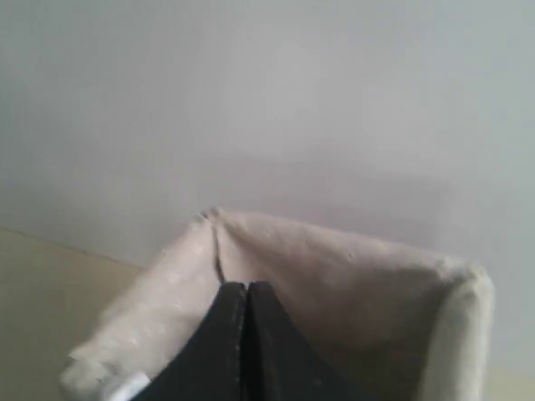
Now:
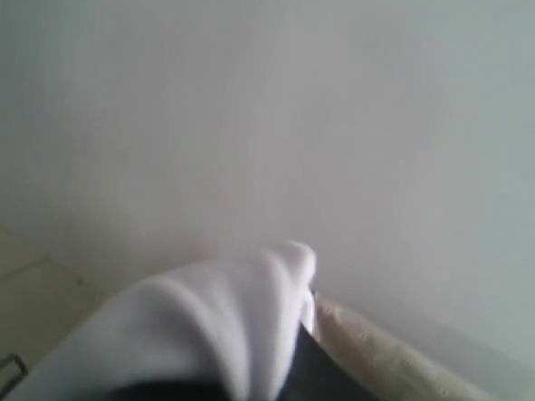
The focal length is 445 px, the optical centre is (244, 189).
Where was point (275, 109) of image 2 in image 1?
[170, 27]
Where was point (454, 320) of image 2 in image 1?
[401, 167]
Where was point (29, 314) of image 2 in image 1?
[43, 293]
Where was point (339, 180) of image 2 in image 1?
[251, 74]
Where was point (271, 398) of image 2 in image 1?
on the gripper
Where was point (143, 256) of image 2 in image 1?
[125, 213]
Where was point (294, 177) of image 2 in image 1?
[213, 87]
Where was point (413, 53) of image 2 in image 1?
out of view
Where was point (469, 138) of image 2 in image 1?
out of view
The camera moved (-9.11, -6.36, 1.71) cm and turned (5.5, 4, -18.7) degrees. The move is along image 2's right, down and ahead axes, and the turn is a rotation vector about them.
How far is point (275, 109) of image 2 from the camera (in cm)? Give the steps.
Same point in image 1: (170, 27)
Lens distortion: small
Without the rotation = (170, 27) rotated by (-5.5, -4, 18.7) degrees = (189, 52)
Disparity in x = 189 − 275 = -86 px
Pixels from centre = 189 − 244 = -55 px
Depth = (focal length × move right − pixels from centre × move ahead) ÷ disparity = (445 × (-9.11) − (-55) × 1.71) ÷ (-86) = (-4053.95 − (-94.05)) ÷ (-86) = -3959.9 ÷ (-86) = 46.0 cm
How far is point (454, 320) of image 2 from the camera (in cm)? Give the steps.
Same point in image 1: (401, 167)
Lens distortion: small
Without the rotation = (401, 167) rotated by (-5.5, -4, 18.7) degrees = (360, 255)
Disparity in x = 360 − 454 = -94 px
Pixels from centre = 360 − 244 = 116 px
Depth = (focal length × move right − pixels from centre × move ahead) ÷ disparity = (445 × (-9.11) − 116 × 1.71) ÷ (-94) = (-4053.95 − 198.36) ÷ (-94) = -4252.31 ÷ (-94) = 45.2 cm
